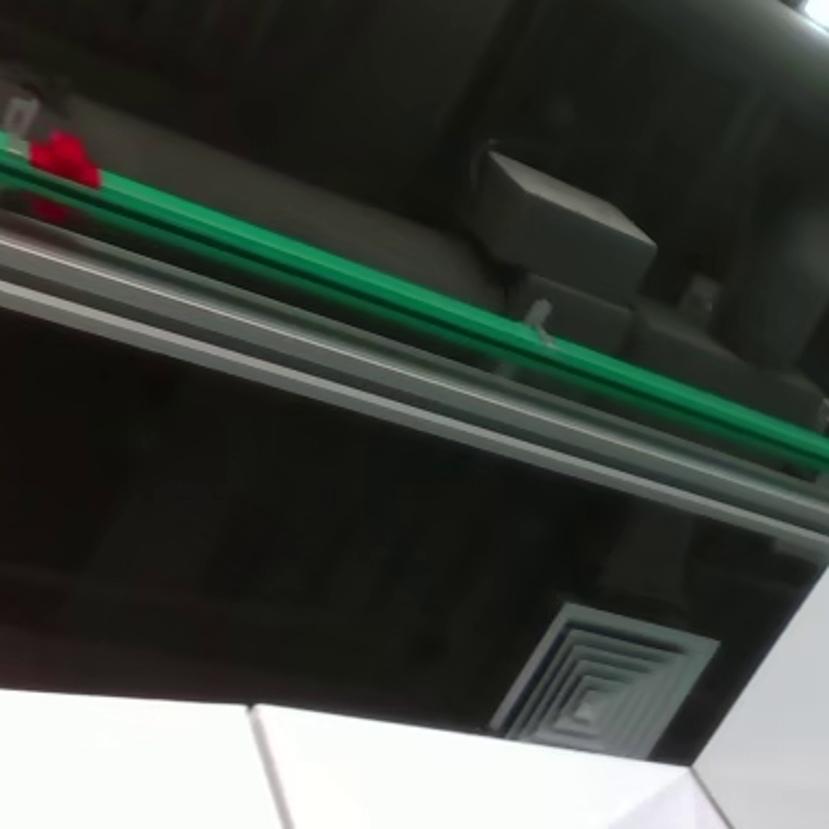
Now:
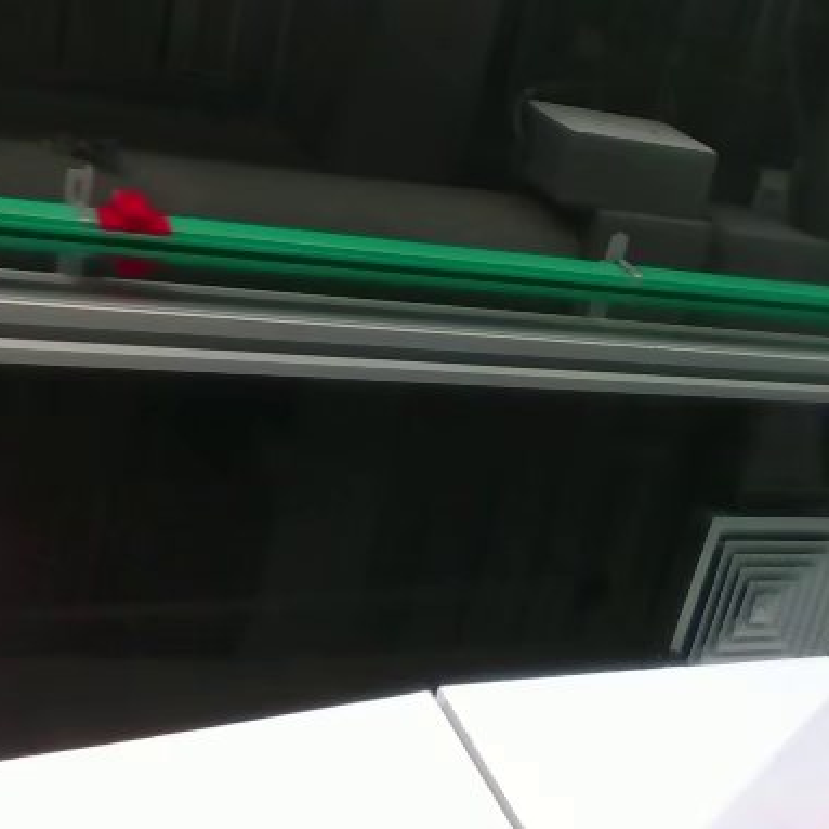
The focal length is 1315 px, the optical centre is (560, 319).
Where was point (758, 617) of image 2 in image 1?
[584, 713]
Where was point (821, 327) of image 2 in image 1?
[715, 441]
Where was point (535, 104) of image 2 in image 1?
[494, 156]
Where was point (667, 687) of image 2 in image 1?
[484, 756]
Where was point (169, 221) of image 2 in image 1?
[101, 175]
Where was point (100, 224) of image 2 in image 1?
[30, 159]
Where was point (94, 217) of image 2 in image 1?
[25, 151]
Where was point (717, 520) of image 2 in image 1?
[568, 606]
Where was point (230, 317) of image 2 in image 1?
[136, 284]
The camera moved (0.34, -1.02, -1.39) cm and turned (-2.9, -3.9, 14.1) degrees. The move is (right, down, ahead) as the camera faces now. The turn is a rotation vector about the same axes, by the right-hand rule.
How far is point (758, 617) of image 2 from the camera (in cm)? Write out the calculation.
Match in image 1: (584, 713)
Lens distortion: small
Corrected for the turn = (584, 713) rotated by (2.9, 3.9, -14.1) degrees = (759, 616)
Shift in x = 759 - 758 = 1 px, too small to triangulate
Depth: about 329.3 cm
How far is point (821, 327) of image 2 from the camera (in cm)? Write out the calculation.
Match in image 1: (715, 441)
Lens distortion: small
Corrected for the turn = (715, 441) rotated by (2.9, 3.9, -14.1) degrees = (822, 323)
Shift in y = 323 - 327 = -4 px, too small to triangulate
Depth: about 294.5 cm
